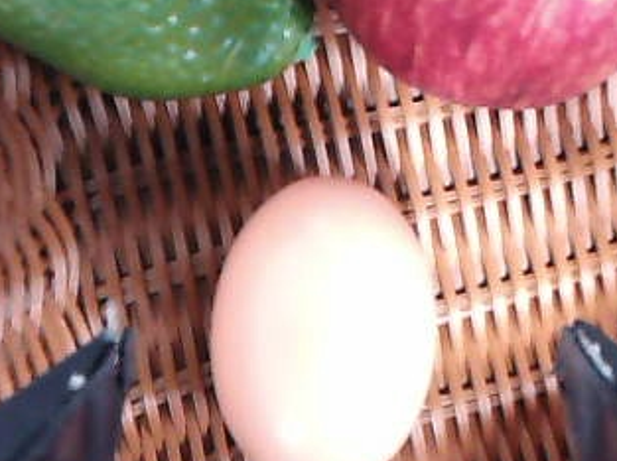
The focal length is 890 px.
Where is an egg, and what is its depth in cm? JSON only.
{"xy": [322, 314], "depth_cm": 15.9}
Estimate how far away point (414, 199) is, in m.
0.199
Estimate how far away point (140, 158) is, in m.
0.196
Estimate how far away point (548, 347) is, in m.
0.204
